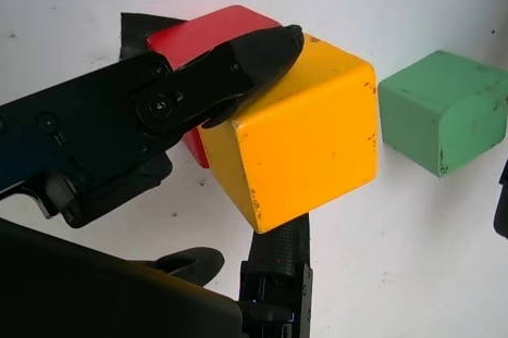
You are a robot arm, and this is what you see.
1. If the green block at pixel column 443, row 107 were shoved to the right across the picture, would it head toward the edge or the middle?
the edge
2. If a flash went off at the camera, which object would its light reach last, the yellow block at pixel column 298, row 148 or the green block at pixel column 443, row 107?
the green block
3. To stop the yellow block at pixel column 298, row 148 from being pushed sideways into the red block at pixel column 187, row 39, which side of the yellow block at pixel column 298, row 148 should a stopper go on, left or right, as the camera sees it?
left
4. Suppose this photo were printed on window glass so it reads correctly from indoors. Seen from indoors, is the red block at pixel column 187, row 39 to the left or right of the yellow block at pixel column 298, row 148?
left
